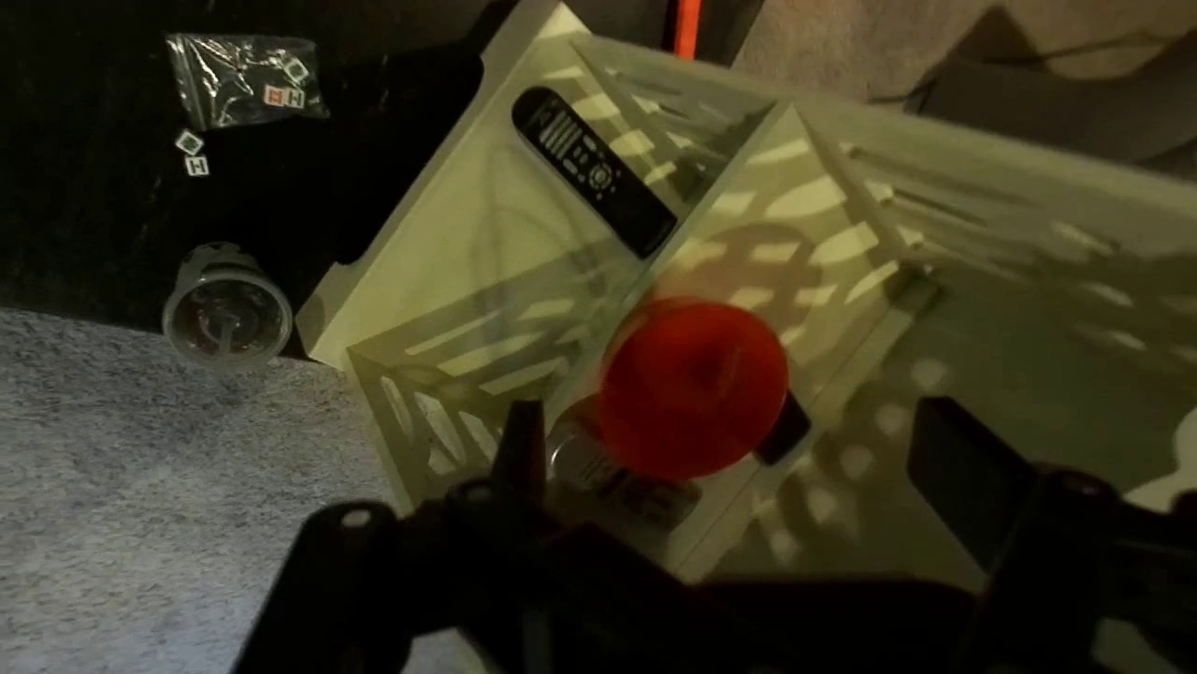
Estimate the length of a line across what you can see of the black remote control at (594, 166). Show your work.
Actual size ≈ 5.2 cm
Edge pixels: (573, 187), (611, 151)
Size in the image = sqrt((611 - 573)^2 + (187 - 151)^2) = 52 px
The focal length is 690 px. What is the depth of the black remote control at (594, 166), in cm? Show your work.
Distance = focal length * actual size / size in the image = 690 * 5.2 / 52 = 69.0 cm
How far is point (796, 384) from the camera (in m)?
0.544
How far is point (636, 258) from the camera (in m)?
0.796
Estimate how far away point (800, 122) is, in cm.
42.3
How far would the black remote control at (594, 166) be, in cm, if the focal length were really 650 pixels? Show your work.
Distance = focal length * actual size / size in the image = 650 * 5.2 / 52 = 65.0 cm
